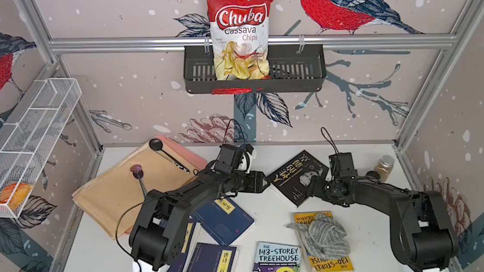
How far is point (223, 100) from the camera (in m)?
1.150
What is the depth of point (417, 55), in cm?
101.5
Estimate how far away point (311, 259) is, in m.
0.894
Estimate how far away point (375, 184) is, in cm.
72.2
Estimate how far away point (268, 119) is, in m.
1.220
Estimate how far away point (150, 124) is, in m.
1.226
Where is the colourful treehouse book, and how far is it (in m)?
(274, 268), 0.890 m
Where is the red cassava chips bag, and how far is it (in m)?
(239, 34), 0.834 m
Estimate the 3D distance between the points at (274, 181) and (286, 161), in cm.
10.6
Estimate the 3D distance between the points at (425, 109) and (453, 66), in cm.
16.8
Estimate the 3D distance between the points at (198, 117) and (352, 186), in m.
0.640
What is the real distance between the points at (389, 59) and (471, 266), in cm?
67.4
